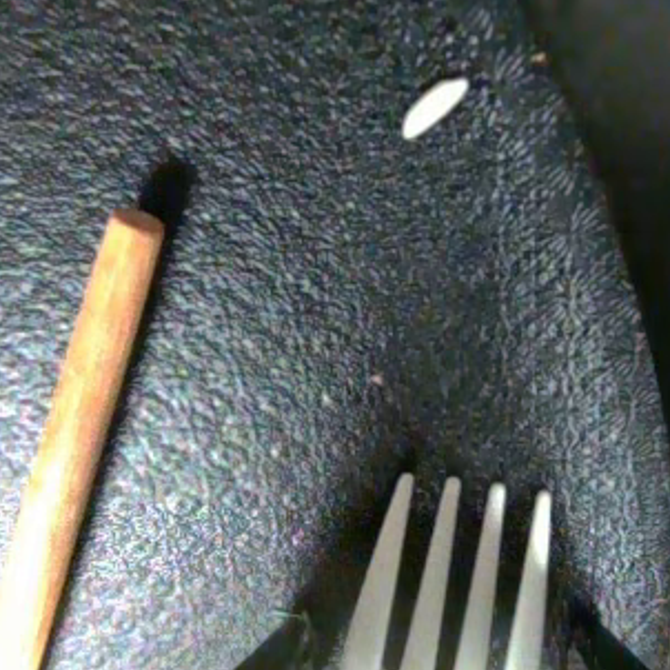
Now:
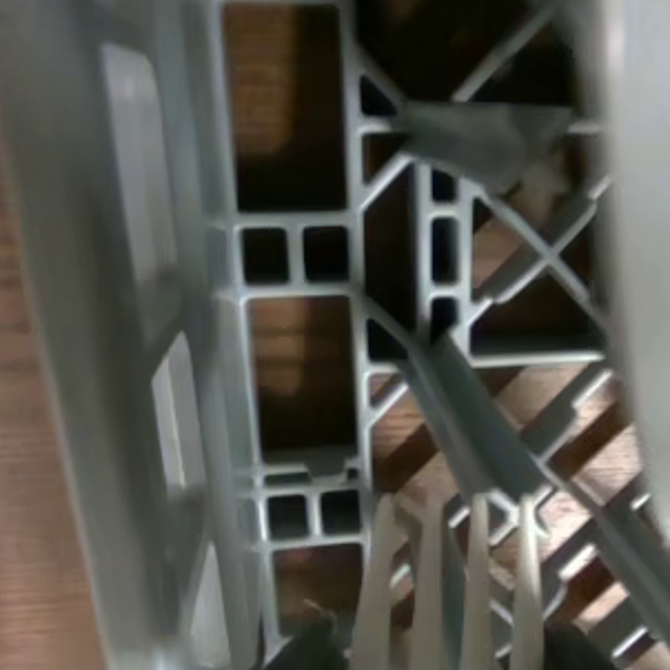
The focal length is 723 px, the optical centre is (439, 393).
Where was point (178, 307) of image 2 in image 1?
out of view
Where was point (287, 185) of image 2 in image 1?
out of view
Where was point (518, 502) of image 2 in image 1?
moved
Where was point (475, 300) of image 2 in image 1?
out of view
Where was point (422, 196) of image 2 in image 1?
out of view
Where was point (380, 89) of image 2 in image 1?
out of view
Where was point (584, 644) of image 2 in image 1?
on the gripper
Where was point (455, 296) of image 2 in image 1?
out of view
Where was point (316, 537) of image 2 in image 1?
out of view
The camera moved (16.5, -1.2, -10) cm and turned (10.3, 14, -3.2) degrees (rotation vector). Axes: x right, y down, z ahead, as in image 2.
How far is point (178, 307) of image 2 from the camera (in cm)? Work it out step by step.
Same point in image 1: out of view, so can't triangulate
Depth ≈ 16.2 cm
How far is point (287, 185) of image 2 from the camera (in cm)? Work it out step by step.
Same point in image 1: out of view, so can't triangulate
Depth ≈ 16.8 cm
